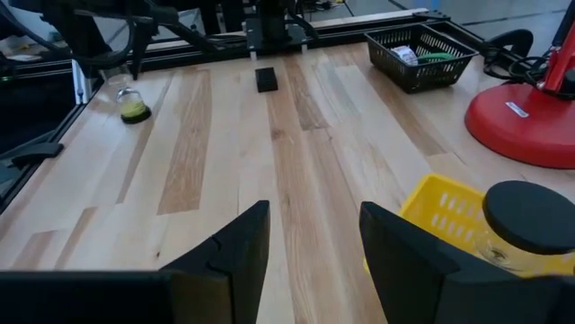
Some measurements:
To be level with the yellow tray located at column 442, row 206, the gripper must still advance 12.6 cm.
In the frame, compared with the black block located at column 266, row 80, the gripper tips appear lower.
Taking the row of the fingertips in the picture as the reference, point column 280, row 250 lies below it.
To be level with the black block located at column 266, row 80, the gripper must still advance 42.0 cm.
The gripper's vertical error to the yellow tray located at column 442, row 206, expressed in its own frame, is 6.6 cm down.
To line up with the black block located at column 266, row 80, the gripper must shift left.
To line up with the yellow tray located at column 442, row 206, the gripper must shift right.
